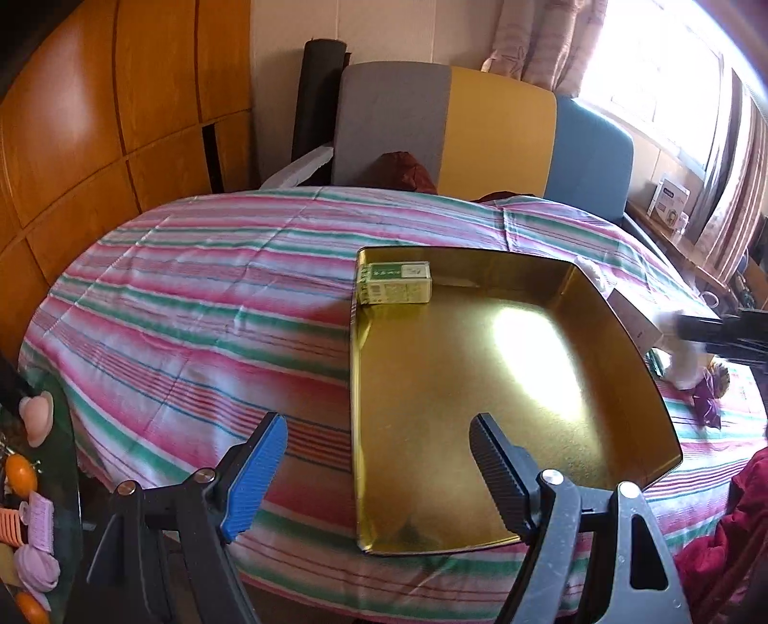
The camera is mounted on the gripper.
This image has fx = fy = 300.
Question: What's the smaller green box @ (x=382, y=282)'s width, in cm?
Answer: 4.2cm

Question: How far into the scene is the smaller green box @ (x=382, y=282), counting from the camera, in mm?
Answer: 285mm

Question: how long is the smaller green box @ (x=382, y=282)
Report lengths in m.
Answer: 0.073m

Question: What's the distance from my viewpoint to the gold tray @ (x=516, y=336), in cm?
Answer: 29.0cm

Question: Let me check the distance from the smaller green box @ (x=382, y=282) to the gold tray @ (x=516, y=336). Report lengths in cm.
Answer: 15.2cm

